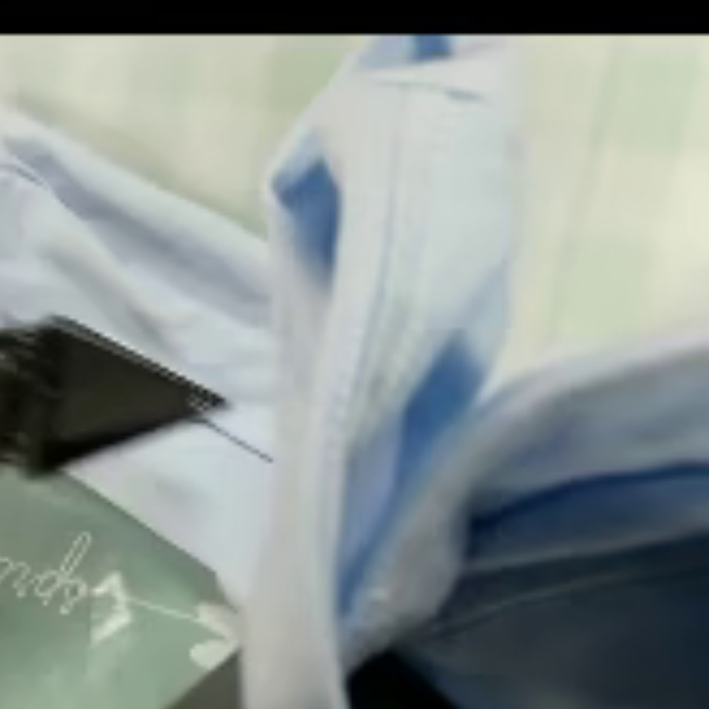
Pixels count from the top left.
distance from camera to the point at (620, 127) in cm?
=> 43.3 centimetres
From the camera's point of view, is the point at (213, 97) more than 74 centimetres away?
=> no
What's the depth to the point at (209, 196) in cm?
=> 49.0 centimetres
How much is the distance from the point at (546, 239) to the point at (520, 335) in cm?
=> 4.2 centimetres
